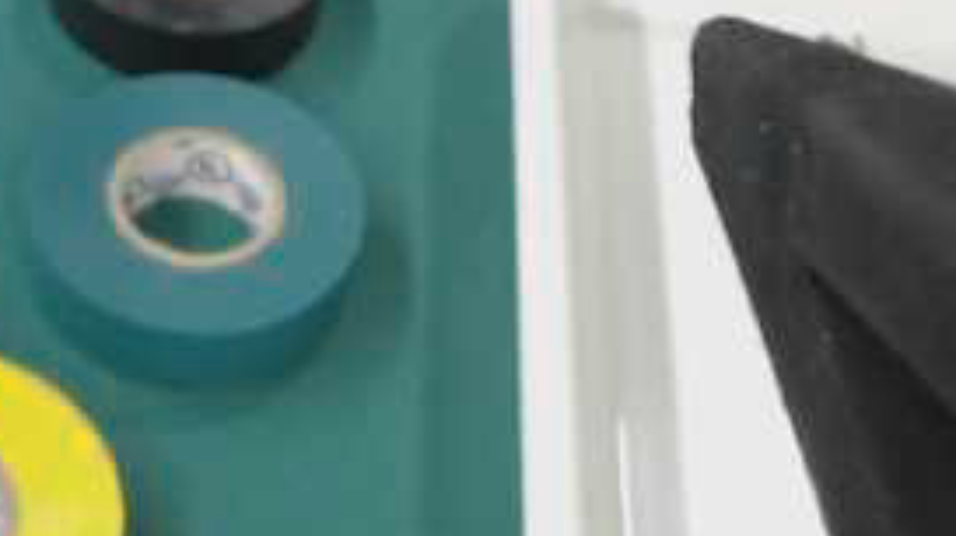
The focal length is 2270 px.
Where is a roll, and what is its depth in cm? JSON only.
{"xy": [180, 310], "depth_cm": 44.2}
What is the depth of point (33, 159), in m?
0.46
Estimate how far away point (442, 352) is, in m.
0.47
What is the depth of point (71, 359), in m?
0.45
